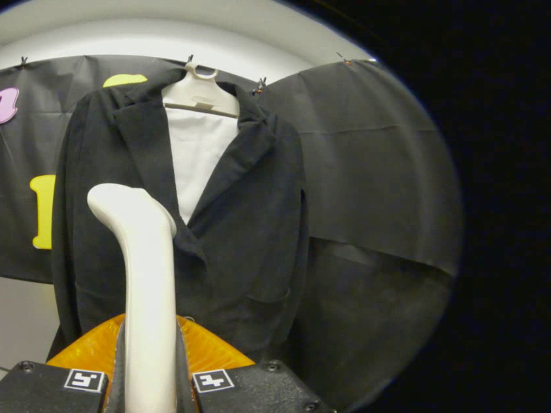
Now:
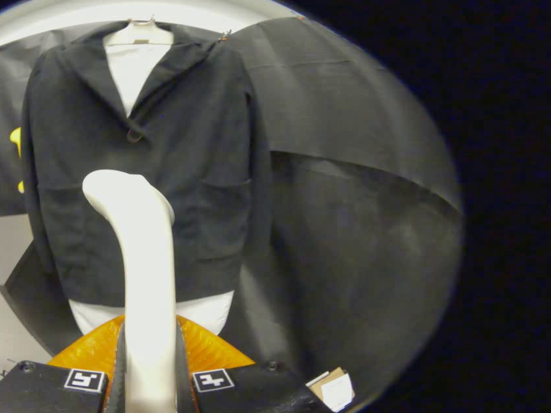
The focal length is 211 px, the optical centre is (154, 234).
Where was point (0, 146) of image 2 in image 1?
[18, 191]
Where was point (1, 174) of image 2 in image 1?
[14, 222]
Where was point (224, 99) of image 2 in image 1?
[283, 204]
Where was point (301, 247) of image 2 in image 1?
[312, 325]
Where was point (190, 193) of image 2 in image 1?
[235, 308]
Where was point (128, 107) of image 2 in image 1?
[186, 208]
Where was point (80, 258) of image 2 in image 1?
hidden
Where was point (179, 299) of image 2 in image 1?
hidden
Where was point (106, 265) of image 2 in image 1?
hidden
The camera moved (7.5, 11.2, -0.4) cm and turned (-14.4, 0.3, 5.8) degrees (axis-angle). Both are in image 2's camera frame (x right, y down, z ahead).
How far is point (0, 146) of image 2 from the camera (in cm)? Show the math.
In image 1: (18, 191)
Lens distortion: too large to triangulate
Depth by eye: about 58.3 cm
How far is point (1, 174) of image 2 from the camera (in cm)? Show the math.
In image 1: (14, 222)
Lens distortion: too large to triangulate
Depth by eye: about 64.1 cm
